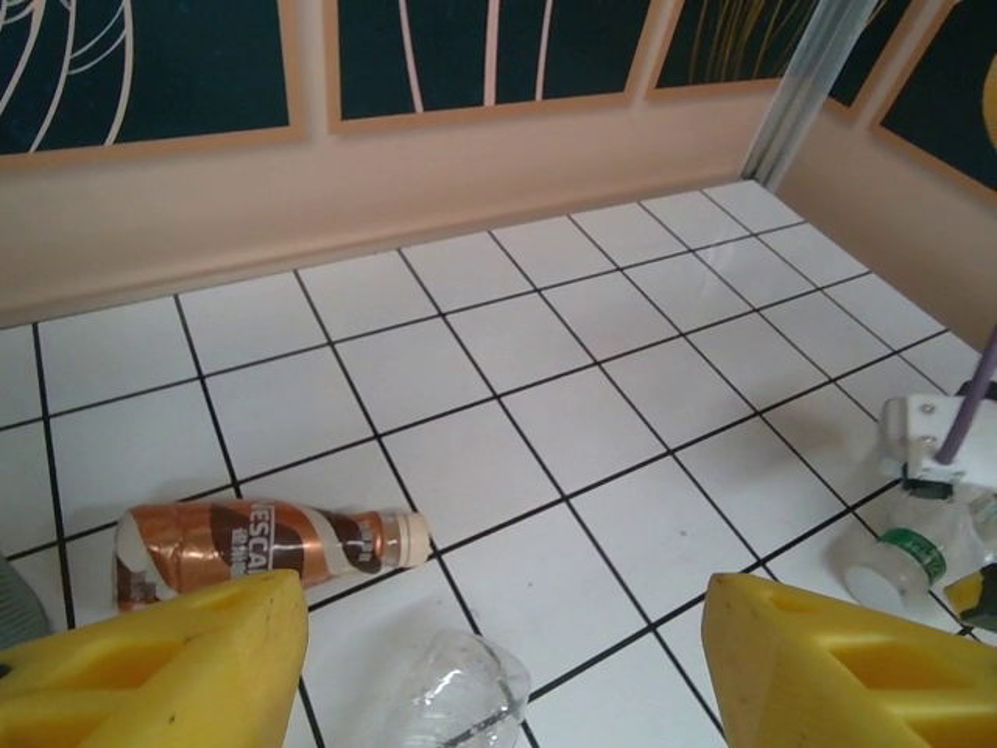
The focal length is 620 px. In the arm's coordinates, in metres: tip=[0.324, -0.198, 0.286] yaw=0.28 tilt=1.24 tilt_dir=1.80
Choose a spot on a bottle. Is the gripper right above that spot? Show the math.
Bottle: pixel (175, 549)
Where the gripper would land: below the image
Error right in the image ≈ -0.132 m
Error up in the image ≈ 0.111 m
Image right, in the arm's axes = (cos(yaw), sin(yaw)) = (cos(0.28), sin(0.28)) = (0.961, 0.276)
Image up, in the arm's axes = (-sin(yaw), cos(yaw)) = (-0.276, 0.961)
Move = error right × image right + error up × image up = -0.132 × (0.961, 0.276) + 0.111 × (-0.276, 0.961) = (-0.157, 0.070) m
Target = tip + move = (0.324, -0.198) + (-0.157, 0.070) = (0.167, -0.128) m
Distance to move = √((-0.157)² + 0.070²) = 0.172 m
Lined up (within 0.02 m)? 0.172 ≥ 0.02, so no
